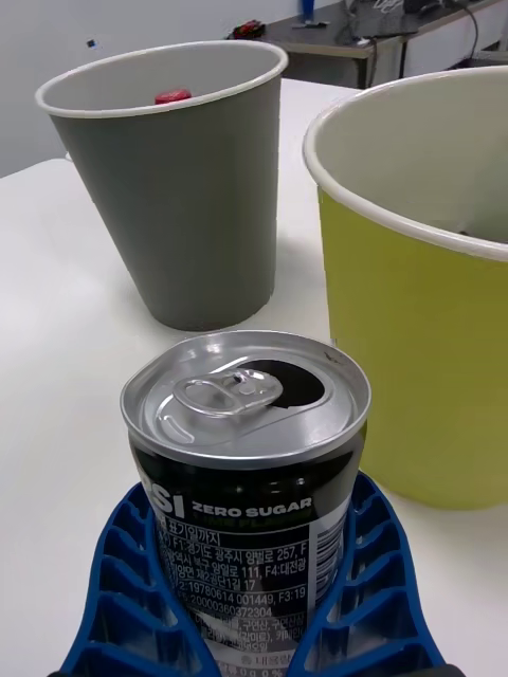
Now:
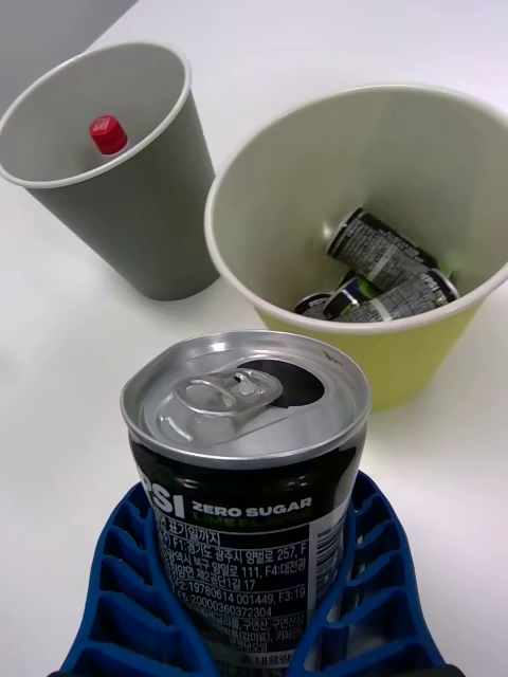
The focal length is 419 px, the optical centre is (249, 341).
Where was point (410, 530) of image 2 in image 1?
out of view
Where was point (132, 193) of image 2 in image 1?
[189, 156]
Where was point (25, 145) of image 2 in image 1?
[75, 106]
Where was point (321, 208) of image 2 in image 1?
hidden
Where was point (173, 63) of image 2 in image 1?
[262, 60]
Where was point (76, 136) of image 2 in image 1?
hidden
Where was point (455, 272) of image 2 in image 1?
out of view
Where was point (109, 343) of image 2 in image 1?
[97, 366]
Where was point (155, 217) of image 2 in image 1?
[204, 203]
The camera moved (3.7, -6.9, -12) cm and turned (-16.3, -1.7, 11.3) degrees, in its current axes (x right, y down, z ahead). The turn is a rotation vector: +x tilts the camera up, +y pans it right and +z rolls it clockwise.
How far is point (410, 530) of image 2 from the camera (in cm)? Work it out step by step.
Match in image 1: out of view, so can't triangulate
Depth by eye: about 36.5 cm
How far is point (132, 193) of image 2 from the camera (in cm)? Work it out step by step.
Match in image 1: (189, 156)
Lens distortion: small
Corrected for the turn = (189, 156) rotated by (16.3, 1.7, -11.3) degrees = (137, 9)
Shift in y = 9 - 193 = -184 px
Pixels from centre = 9 - 341 = -332 px
Depth = (focal length * move down - pixels from centre * move ahead) / shift = (419 * (-6.9) - (-332) * (-12)) / (-184) = (-2891.1 - 3984) / (-184) = -6875.1 / (-184) = 37.4 cm
